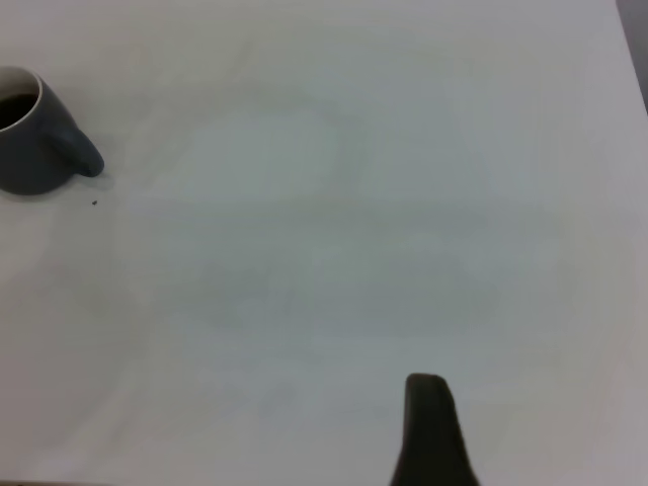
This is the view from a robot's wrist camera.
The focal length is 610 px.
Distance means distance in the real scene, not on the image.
how far the spot at [488, 240] from the spot at [117, 263] approx 322 mm
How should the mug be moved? Keep it upright to avoid spills
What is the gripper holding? Nothing
What is the distance between the cup at [25, 142] and the spot at [635, 144], measured point to point? Somewhere around 550 mm.
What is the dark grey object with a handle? It is a mug with dark liquid inside.
Looking at this photo, what's the depth of the spot at [537, 327]? I'd say 500 mm.
How far from the camera would you say the cup at [25, 142] is? Looks like 522 mm.
